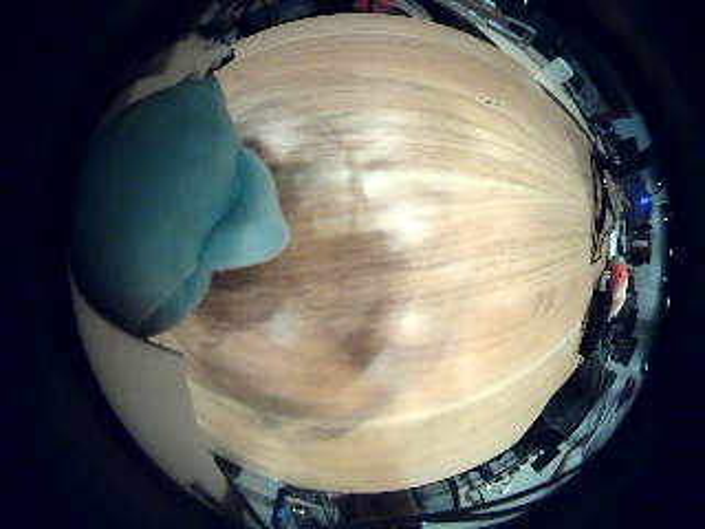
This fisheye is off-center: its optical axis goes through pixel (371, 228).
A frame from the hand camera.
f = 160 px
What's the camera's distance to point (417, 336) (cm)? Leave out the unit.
8.1
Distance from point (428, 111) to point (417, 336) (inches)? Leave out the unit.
5.3
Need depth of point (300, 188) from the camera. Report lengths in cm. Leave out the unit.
7.9
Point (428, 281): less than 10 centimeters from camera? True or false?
True
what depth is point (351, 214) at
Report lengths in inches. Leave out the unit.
3.2
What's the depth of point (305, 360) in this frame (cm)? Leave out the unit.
7.9
